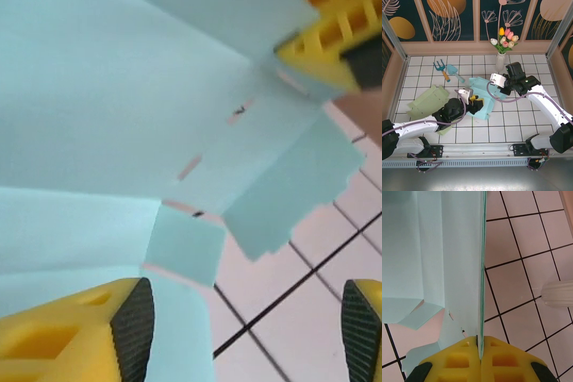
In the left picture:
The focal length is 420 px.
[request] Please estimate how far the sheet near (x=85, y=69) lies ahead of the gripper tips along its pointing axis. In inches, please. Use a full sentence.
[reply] The along-axis distance from the fingertips to the sheet near (x=85, y=69) works out to 3.1 inches.
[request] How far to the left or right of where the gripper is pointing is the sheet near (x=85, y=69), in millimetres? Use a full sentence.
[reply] Lining my fingers up with the sheet near (x=85, y=69) takes a sideways move of 58 millimetres to the left.
